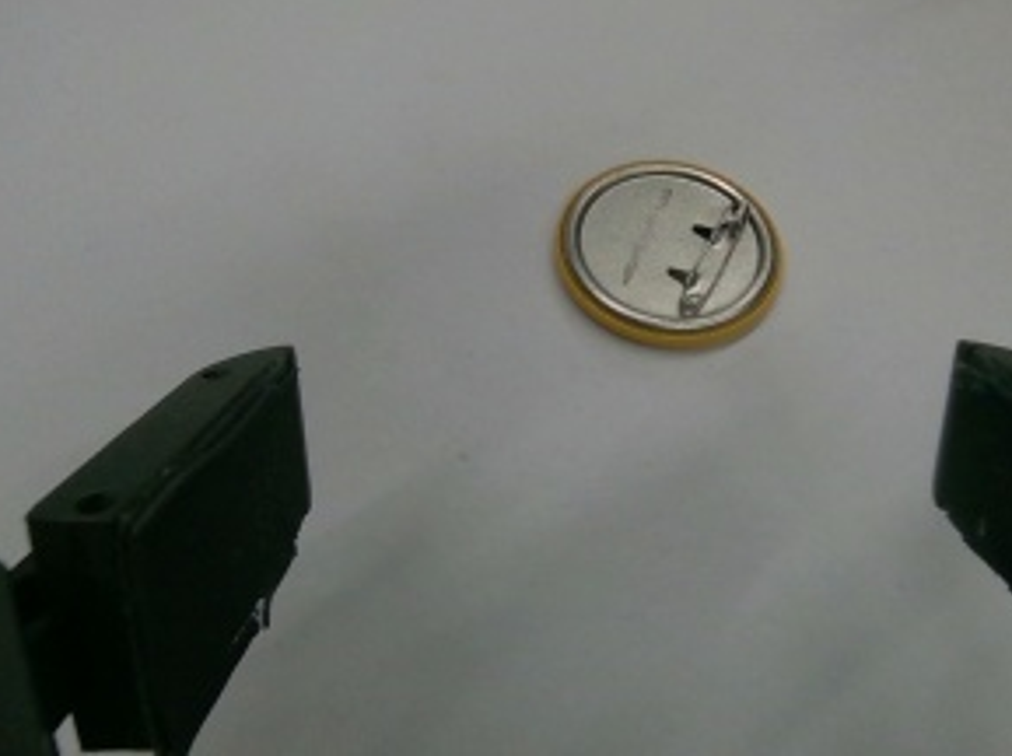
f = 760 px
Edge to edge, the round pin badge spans 1.7 inches.
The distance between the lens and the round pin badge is 5.8 inches.
